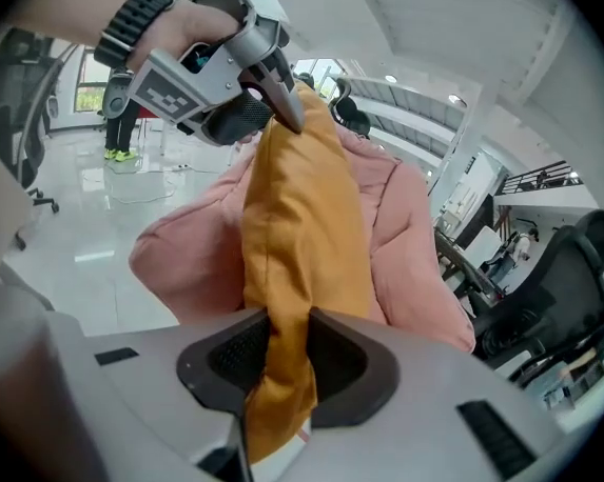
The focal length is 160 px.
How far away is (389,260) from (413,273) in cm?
9.3

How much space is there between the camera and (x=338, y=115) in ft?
2.648

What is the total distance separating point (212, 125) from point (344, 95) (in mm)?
777

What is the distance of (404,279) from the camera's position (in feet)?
1.337

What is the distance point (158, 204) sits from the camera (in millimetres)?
967

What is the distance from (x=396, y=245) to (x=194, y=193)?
1.620m

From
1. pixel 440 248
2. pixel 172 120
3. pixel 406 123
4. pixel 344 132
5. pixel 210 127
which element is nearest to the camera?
pixel 172 120

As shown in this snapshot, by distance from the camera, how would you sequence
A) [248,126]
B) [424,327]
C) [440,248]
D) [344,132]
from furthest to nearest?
[440,248]
[344,132]
[424,327]
[248,126]

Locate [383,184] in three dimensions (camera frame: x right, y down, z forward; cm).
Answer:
(33.6, -22.8, 59.3)

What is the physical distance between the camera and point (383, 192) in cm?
59.4

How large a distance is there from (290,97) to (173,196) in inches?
58.89

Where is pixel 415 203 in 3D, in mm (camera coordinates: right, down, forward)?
(420, -132, 509)

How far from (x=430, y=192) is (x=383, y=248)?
1.626 meters

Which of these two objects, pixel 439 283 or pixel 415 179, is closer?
pixel 439 283

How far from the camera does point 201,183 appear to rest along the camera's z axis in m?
1.461

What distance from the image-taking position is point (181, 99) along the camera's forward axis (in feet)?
0.262

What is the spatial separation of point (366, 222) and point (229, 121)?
1.792 ft

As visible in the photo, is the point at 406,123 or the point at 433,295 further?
the point at 406,123

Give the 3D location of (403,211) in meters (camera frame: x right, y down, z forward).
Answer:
(0.371, -0.106, 0.524)

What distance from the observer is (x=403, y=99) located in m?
1.376

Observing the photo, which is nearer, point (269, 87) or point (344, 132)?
point (269, 87)

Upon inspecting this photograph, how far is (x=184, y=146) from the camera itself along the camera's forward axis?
2235 mm

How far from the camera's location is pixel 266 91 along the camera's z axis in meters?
0.127
